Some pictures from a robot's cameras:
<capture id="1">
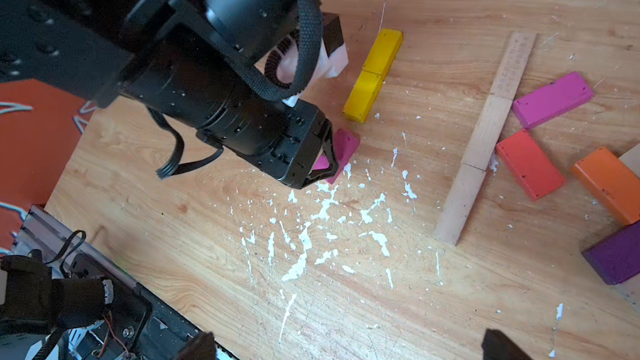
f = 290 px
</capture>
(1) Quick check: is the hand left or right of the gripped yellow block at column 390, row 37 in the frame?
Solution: left
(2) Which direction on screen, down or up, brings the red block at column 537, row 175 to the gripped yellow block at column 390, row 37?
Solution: up
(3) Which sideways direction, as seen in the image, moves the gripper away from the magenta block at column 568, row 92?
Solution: left
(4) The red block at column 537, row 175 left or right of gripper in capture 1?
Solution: right
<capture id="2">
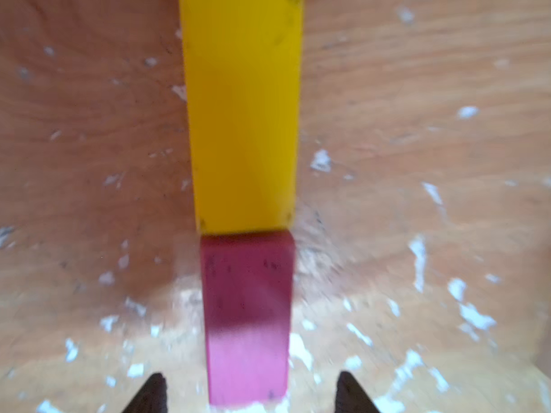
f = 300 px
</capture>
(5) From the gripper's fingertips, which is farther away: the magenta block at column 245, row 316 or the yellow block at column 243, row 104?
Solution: the yellow block
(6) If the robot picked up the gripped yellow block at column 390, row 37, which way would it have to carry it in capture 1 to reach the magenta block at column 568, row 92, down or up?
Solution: down
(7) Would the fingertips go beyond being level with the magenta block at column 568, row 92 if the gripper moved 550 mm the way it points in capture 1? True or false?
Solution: true
